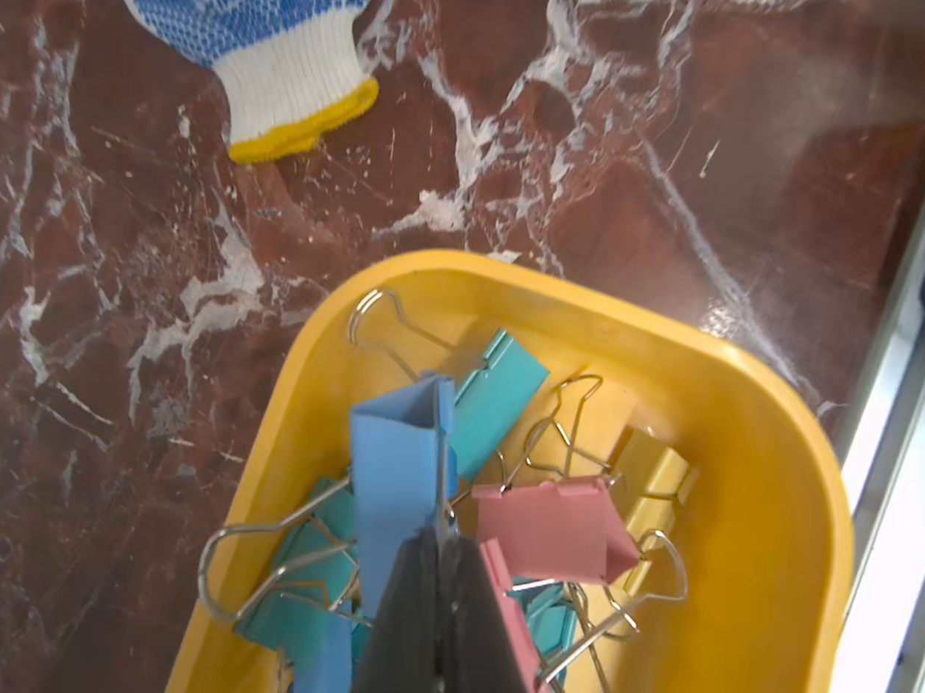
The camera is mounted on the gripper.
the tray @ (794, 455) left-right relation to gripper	right
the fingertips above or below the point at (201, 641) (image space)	above
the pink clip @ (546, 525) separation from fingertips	6.6 centimeters
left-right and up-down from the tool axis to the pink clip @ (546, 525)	right: 3.2 centimeters, down: 4.1 centimeters
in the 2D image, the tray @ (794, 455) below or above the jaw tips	above
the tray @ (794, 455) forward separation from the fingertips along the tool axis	4.5 centimeters
